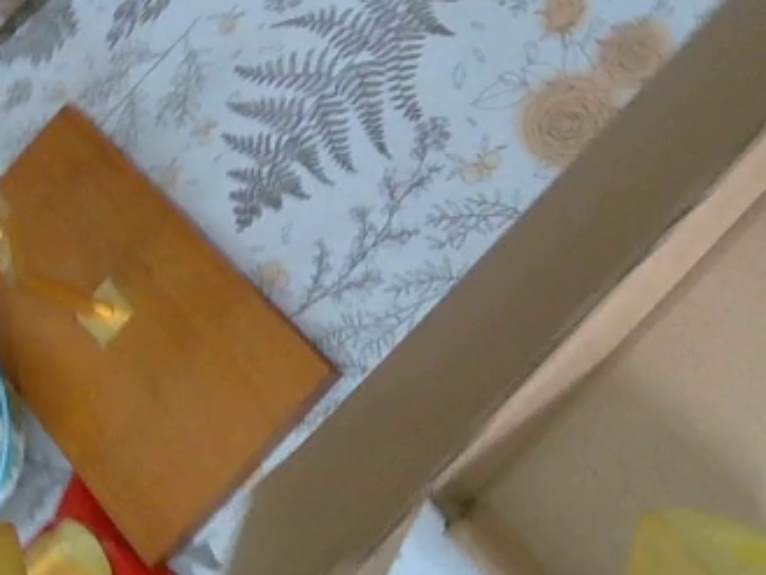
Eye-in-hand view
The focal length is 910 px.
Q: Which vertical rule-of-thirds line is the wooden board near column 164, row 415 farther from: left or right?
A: Right.
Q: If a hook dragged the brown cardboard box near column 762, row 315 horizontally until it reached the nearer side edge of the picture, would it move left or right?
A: Right.
